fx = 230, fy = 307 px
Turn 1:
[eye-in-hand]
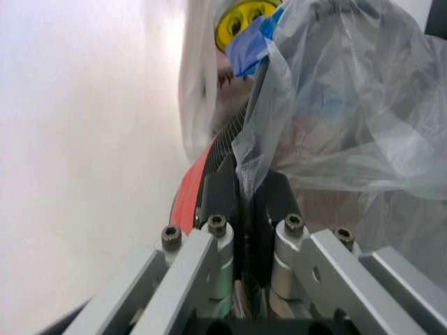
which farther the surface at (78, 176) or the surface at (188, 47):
the surface at (78, 176)
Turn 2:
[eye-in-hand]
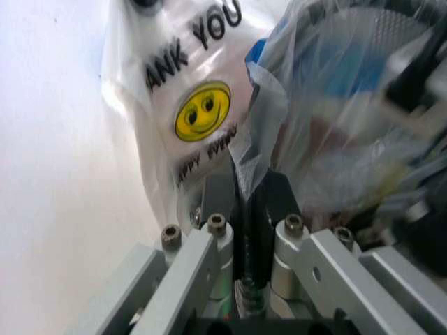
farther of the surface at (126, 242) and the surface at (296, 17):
the surface at (126, 242)
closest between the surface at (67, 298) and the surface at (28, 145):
the surface at (28, 145)
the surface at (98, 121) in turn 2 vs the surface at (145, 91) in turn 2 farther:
the surface at (98, 121) in turn 2
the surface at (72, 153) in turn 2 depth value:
36.7cm
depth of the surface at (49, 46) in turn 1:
30.2cm
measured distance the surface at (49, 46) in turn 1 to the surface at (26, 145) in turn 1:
12.2cm
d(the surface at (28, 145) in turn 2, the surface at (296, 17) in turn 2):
40.4cm
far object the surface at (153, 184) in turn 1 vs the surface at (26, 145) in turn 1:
the surface at (153, 184) in turn 1
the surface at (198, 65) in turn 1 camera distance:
31.3cm
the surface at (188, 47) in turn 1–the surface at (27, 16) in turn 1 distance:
20.4cm
